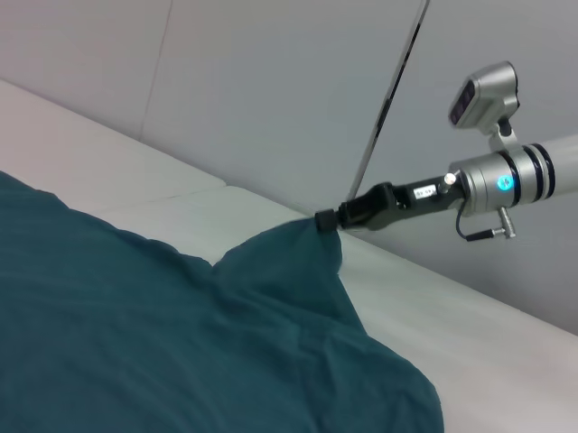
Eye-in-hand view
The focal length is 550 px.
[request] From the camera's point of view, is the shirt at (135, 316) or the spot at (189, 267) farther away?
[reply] spot at (189, 267)
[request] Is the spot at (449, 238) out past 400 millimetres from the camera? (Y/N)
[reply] Y
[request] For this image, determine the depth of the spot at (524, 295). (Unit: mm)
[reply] 771
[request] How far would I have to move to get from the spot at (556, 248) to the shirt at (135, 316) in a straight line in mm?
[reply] 581
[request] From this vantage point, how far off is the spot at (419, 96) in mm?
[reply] 776
